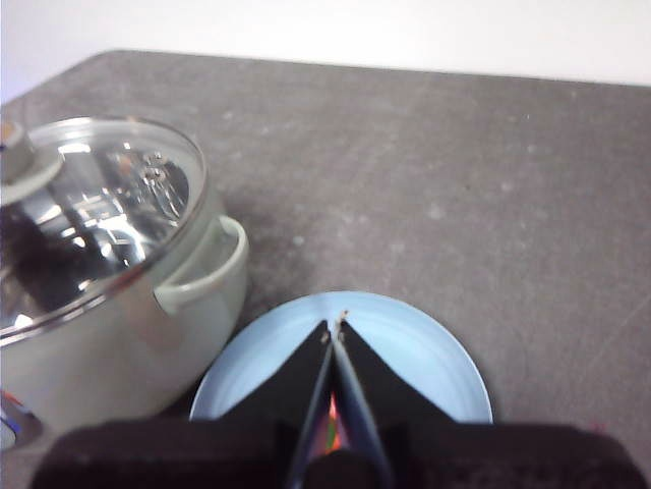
### Can you tell how far the surface at [422, 235] is from the camera, in cm? Digits only.
45.4

### Okay, the surface at [132, 143] versus the surface at [195, 176]: which one's closer to the camera?
surface at [195, 176]

### The surface at [430, 118] and the surface at [311, 266]: which one is nearer to the camera?
surface at [311, 266]

### How far does the surface at [164, 217] lie from the point of view of this shot, in cm? Digits only.
41.5

